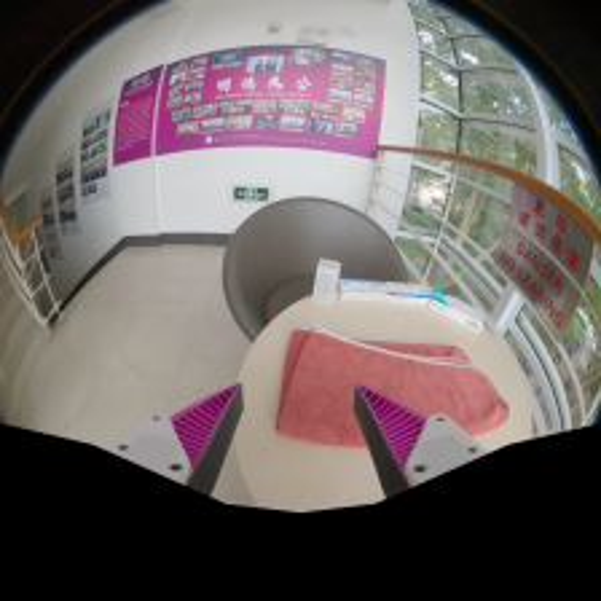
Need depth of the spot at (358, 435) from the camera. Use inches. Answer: 9.3 in
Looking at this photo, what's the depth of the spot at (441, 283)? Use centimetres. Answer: 203.3 cm
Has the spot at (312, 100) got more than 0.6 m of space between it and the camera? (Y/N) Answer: Y
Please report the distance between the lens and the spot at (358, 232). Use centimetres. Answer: 107.1 cm
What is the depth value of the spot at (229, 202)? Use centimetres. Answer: 208.3 cm
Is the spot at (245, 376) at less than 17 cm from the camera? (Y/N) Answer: N
